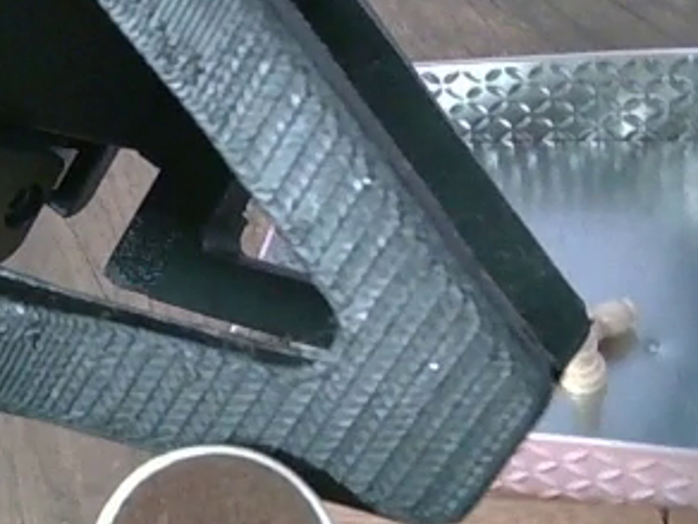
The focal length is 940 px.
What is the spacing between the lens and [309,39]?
0.074 meters

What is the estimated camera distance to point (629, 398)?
331mm

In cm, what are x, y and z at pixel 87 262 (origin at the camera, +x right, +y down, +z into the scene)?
(-12.7, 0.0, 44.1)

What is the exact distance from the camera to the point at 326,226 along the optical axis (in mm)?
71

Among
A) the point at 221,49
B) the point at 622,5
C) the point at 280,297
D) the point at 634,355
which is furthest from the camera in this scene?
the point at 622,5

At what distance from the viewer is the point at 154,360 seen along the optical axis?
7.3 cm

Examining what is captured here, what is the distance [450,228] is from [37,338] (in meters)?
0.034

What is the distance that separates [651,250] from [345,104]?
1.050ft

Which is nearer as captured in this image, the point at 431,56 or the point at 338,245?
the point at 338,245

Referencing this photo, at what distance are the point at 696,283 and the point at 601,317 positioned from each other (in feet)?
0.126

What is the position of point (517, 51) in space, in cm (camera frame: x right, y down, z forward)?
(8.0, -10.3, 47.2)

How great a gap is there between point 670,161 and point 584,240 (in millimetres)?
51

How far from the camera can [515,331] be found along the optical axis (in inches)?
2.81

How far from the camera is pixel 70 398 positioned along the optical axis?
0.074 meters

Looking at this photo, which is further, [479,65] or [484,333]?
[479,65]

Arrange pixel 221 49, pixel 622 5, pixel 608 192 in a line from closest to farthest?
1. pixel 221 49
2. pixel 608 192
3. pixel 622 5

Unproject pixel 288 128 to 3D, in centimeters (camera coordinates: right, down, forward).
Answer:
(-0.5, -1.0, 7.0)

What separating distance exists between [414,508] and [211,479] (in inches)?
0.63

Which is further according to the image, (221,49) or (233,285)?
(233,285)

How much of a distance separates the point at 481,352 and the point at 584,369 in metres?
0.268

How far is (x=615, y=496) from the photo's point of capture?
0.288 meters

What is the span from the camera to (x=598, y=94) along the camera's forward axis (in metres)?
0.393

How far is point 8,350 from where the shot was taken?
7.3 cm
